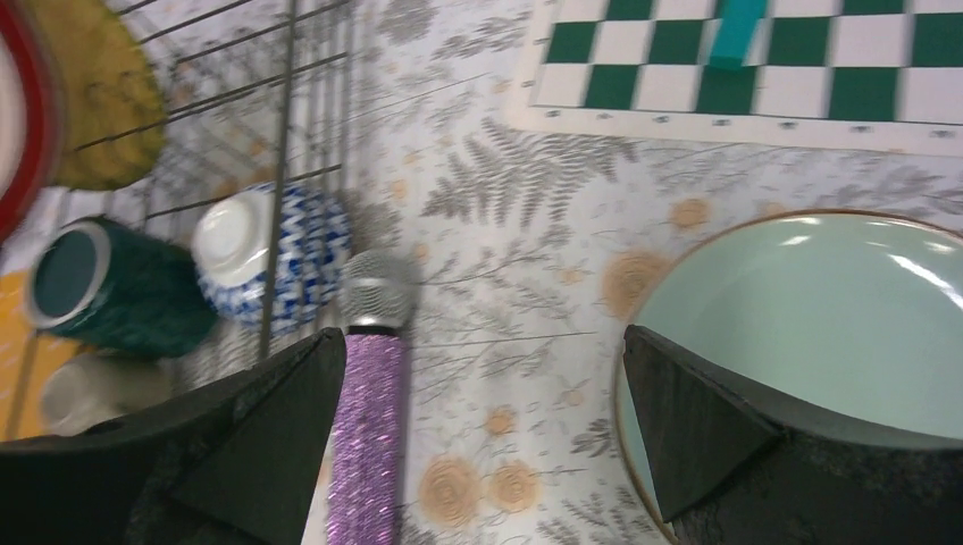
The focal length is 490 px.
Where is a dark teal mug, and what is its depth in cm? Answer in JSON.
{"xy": [111, 292], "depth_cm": 30.4}
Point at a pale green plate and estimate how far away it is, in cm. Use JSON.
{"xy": [813, 300], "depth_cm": 26.3}
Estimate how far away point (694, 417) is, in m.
0.099
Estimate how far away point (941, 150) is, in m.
0.266
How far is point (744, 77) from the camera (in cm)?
31.4
